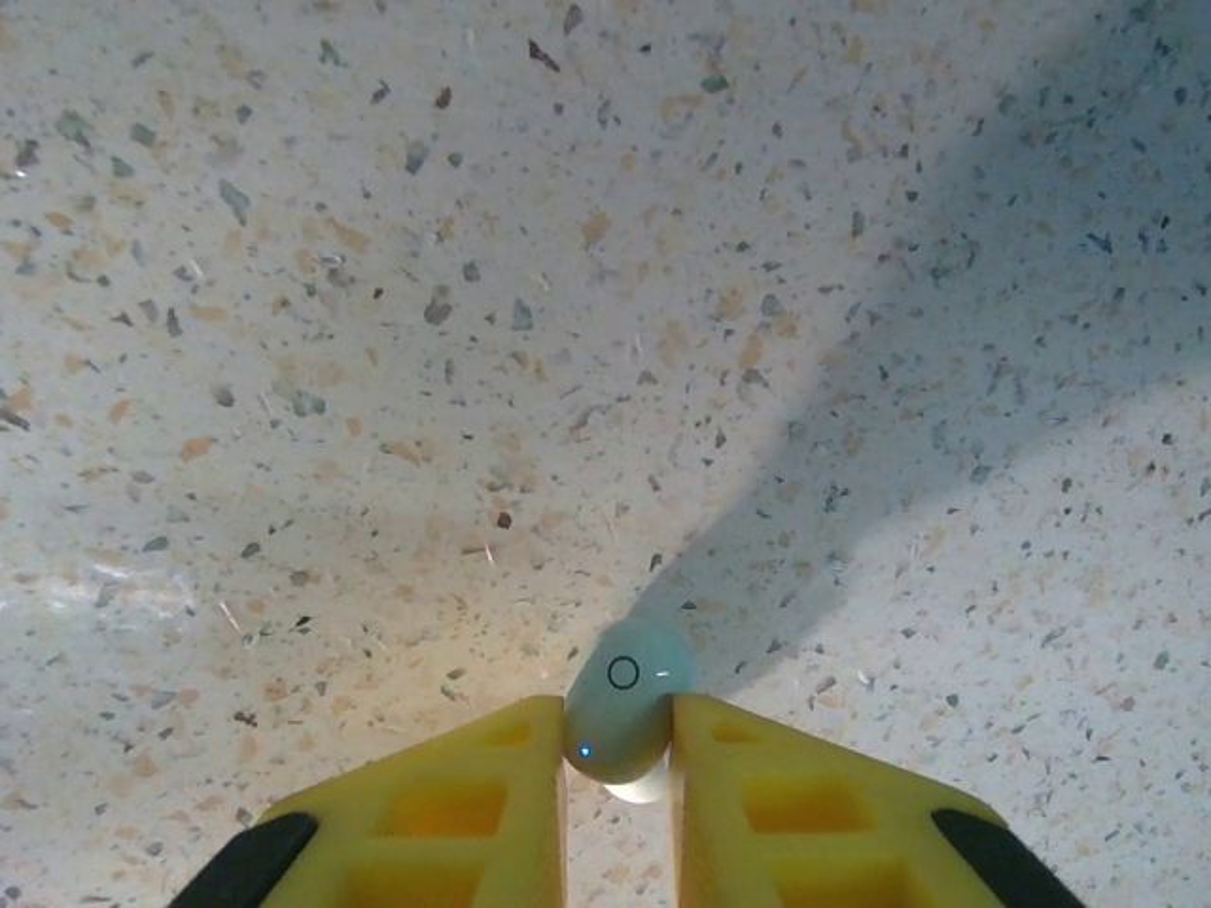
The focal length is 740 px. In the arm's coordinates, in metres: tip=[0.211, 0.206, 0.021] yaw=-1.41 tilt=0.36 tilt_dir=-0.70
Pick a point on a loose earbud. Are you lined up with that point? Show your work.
Loose earbud: at (627, 687)
Going straight down, the gripper lands at: (619, 736)
Gap right in the image ≈ 0.002 m
Gap up in the image ≈ 0.006 m
Image right, in the arm's axes = (cos(yaw), sin(yaw)) = (cos(-1.41), sin(-1.41)) = (0.160, -0.987)
Image up, in the arm's axes = (-sin(yaw), cos(yaw)) = (0.987, 0.160)
Move = gap right × image right + gap up × image up = 0.002 × (0.160, -0.987) + 0.006 × (0.987, 0.160) = (0.006, -0.001) m
Goal = tip + move = (0.211, 0.206) + (0.006, -0.001) = (0.217, 0.205) m
Distance to move = √(0.006² + (-0.001)²) = 0.006 m
Lined up (within 0.02 m)? 0.006 < 0.02, so yes
